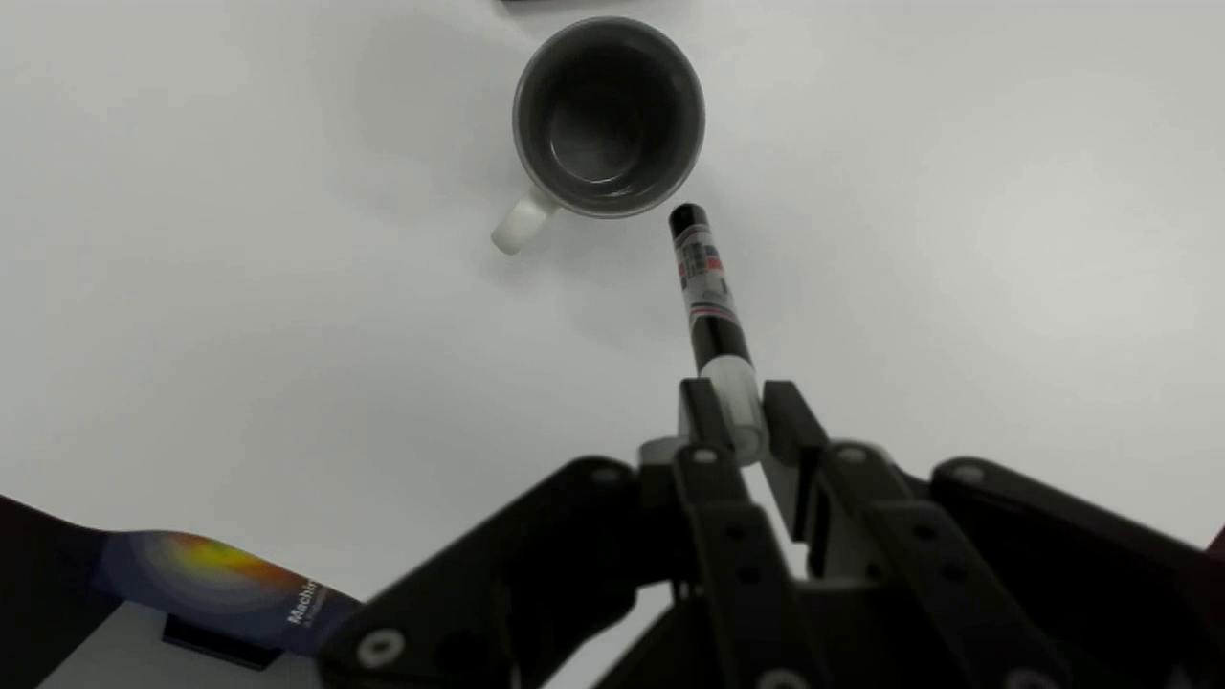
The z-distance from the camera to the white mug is 41.8 cm.
